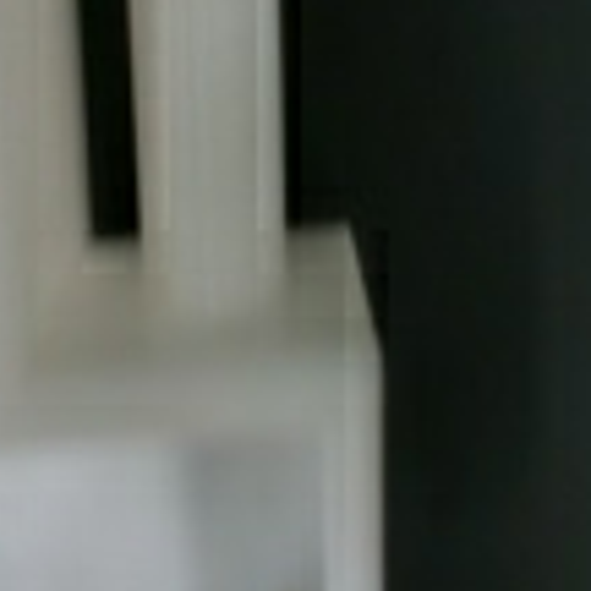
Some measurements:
Range to the point at (533, 248)? Tell me briefly.
Answer:
Maybe 11.0 centimeters.
Give the depth of the point at (128, 227) relative to the camera. Tell me briefly.
Answer:
Close to 10.5 centimeters.
Is the point at (440, 24) out past 6 centimeters from the camera?
Answer:
yes
Between the point at (210, 139) and the point at (166, 571), which is nearer the lens? Tell me briefly.
Answer:
The point at (210, 139), it seems.
